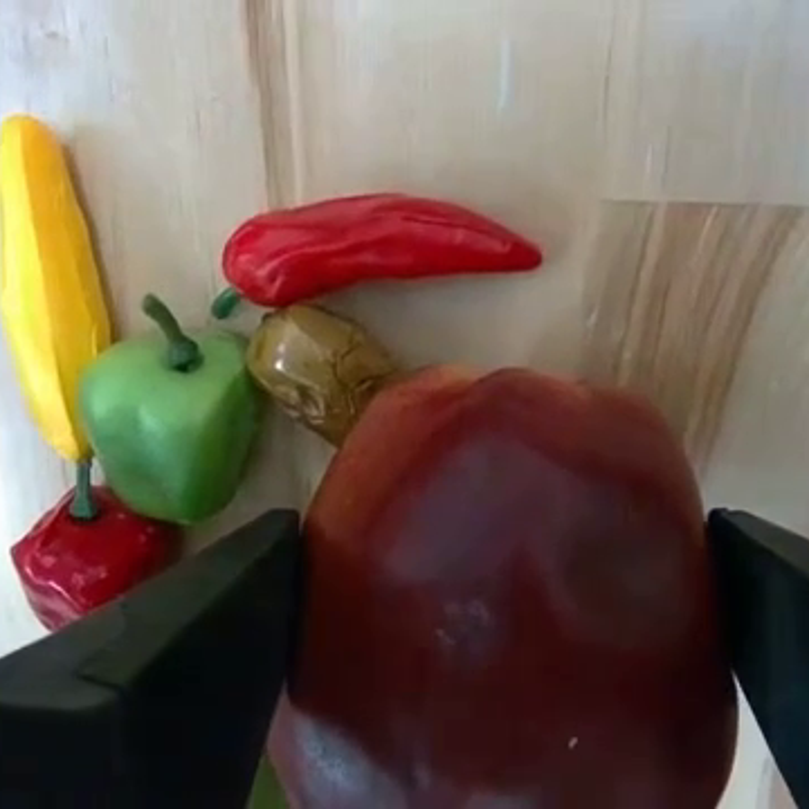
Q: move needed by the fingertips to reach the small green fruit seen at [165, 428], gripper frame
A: 0.056 m to the left; 0.012 m up; 0.016 m forward
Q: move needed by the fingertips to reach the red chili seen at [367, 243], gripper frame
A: 0.022 m to the left; 0.040 m up; 0.025 m forward
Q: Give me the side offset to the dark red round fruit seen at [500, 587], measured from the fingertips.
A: 0.003 m to the left
